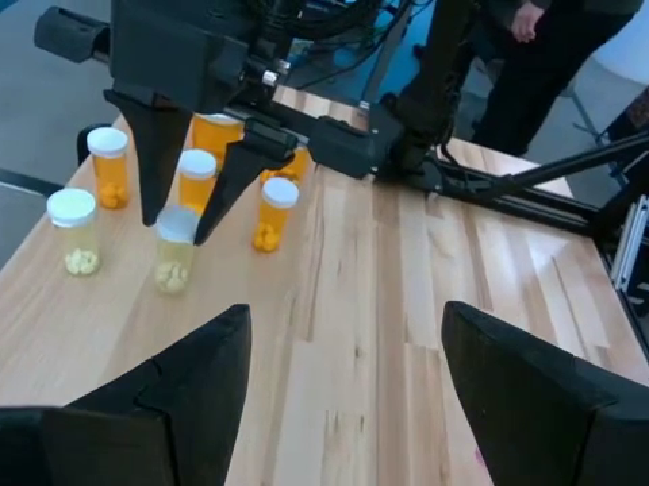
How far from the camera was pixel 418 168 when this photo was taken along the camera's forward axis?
0.71 metres

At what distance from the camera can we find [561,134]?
2.94 metres

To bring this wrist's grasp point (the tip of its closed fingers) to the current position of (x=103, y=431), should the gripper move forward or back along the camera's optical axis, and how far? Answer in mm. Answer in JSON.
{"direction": "back", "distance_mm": 67}

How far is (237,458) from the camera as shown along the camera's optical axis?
0.812 feet

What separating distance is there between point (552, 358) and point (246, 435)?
0.728 ft

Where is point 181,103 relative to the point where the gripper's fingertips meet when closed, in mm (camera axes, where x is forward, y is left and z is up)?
(73, 66, 79)

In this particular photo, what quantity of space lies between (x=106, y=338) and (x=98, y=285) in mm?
41

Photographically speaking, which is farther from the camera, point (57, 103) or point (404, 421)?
point (57, 103)

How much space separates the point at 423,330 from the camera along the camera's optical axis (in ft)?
1.77

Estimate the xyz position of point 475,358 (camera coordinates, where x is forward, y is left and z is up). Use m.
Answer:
(0.090, -0.031, -0.024)

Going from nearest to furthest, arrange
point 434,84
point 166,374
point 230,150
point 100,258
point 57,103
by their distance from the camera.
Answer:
1. point 166,374
2. point 230,150
3. point 100,258
4. point 434,84
5. point 57,103

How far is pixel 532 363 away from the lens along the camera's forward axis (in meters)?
0.07

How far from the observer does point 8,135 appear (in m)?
1.63

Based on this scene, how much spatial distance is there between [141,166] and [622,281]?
2.486 feet

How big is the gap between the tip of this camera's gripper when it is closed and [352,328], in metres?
0.41

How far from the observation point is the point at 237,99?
22.9cm

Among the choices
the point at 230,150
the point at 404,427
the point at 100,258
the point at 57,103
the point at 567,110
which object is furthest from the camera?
the point at 567,110

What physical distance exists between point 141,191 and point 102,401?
209 millimetres

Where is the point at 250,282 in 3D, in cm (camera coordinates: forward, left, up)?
(33.0, 5.6, -3.0)

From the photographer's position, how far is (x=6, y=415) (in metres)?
0.03

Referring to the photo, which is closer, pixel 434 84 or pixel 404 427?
pixel 404 427

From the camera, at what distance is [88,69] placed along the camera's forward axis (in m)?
2.04

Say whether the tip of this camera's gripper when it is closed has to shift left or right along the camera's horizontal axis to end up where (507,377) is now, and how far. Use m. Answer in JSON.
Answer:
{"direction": "right", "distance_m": 0.027}

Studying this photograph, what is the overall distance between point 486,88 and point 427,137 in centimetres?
268.8

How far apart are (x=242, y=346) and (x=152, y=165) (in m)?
0.18

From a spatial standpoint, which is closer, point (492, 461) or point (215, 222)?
point (492, 461)

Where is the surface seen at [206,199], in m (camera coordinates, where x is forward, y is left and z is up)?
(0.332, 0.091, 0.033)
